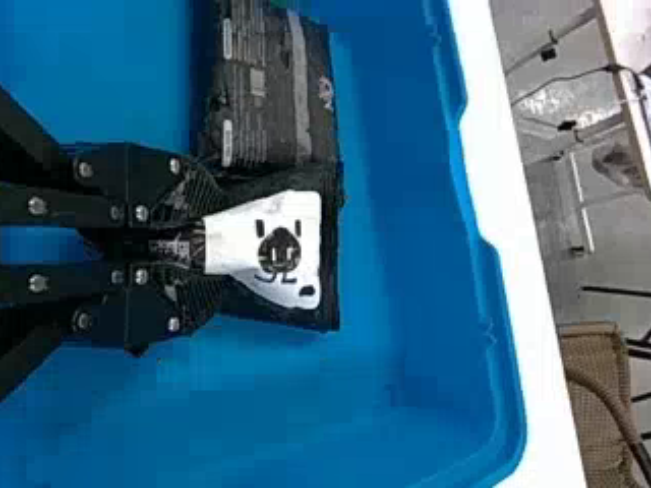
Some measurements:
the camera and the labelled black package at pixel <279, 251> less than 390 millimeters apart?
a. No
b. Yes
b.
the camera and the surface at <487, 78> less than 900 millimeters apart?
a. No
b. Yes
b.
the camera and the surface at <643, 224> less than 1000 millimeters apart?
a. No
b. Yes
a.
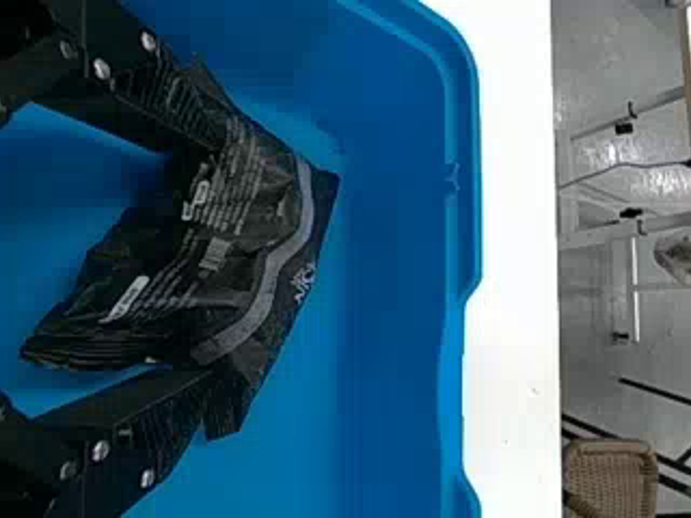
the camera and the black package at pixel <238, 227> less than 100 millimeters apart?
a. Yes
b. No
b.
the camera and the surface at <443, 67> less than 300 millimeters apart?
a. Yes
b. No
a.
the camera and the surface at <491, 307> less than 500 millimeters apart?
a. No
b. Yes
b.
